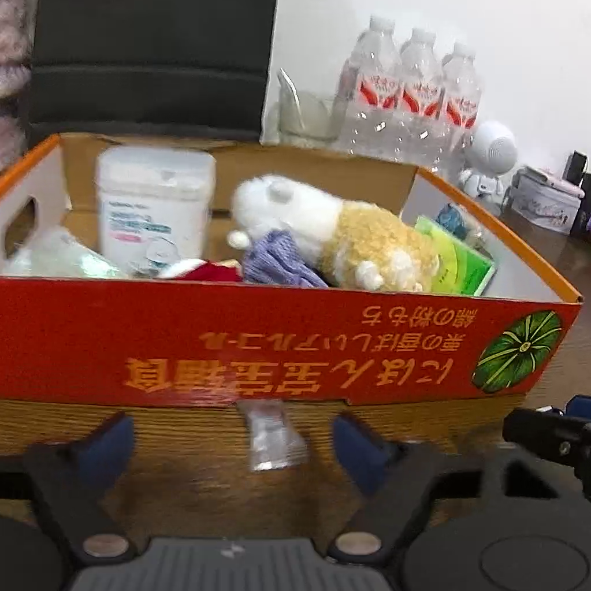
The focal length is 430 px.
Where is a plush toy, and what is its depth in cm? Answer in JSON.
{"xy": [345, 232], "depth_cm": 23.7}
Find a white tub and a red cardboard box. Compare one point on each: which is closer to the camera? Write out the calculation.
White tub: at (152, 209), depth: about 23.4 cm
Red cardboard box: at (178, 342), depth: about 16.8 cm
Compare the depths: 16.8 < 23.4
Closer to the camera: red cardboard box
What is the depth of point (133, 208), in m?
0.235
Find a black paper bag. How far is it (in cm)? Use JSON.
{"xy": [155, 30], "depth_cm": 36.3}
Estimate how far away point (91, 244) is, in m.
0.316
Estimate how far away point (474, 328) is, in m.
0.181
